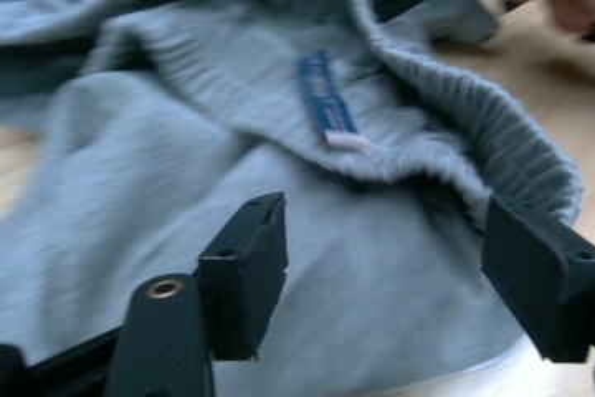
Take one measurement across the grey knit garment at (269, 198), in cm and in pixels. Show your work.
Real size: about 19.7 cm
Opposite edges: (22, 198), (579, 198)
Size in pixels = 579 - 22 = 557 px
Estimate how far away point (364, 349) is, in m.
0.103
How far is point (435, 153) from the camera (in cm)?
14.9
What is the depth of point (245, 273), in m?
0.069
